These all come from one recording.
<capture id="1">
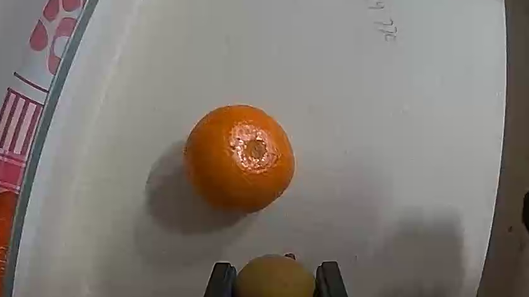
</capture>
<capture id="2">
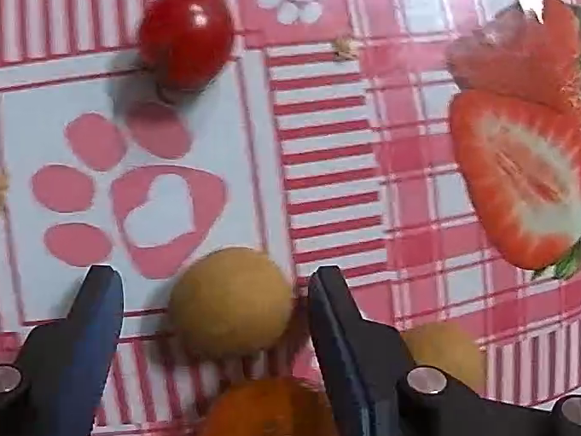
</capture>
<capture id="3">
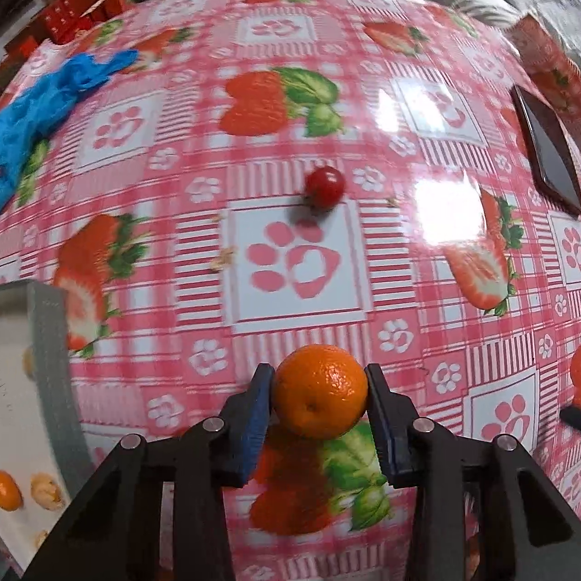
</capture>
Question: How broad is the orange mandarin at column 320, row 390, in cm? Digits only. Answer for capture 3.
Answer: 3.6

